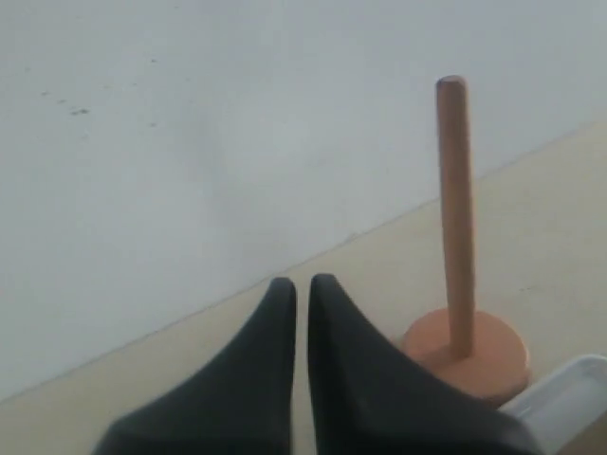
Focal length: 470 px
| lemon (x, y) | not in frame |
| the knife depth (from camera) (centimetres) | no knife in this image |
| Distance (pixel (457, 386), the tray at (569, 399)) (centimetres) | 10.3 |
